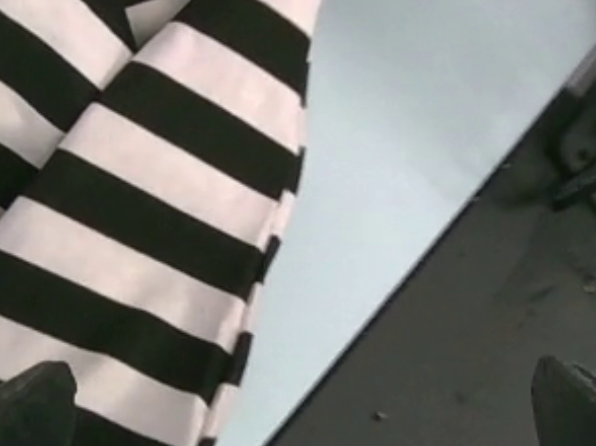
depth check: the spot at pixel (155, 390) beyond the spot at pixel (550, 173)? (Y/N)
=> N.
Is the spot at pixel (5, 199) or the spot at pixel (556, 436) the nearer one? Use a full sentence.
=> For the spot at pixel (5, 199) versus the spot at pixel (556, 436), closer to the camera is the spot at pixel (556, 436).
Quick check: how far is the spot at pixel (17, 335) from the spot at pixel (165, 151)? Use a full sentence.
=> In the real scene, the spot at pixel (17, 335) and the spot at pixel (165, 151) are separated by 7.9 cm, point to point.
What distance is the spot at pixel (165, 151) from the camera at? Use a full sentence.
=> The spot at pixel (165, 151) sits 27.8 cm from the camera.
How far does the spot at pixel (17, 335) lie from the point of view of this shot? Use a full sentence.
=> Relative to the camera, the spot at pixel (17, 335) sits at a depth of 25.9 cm.
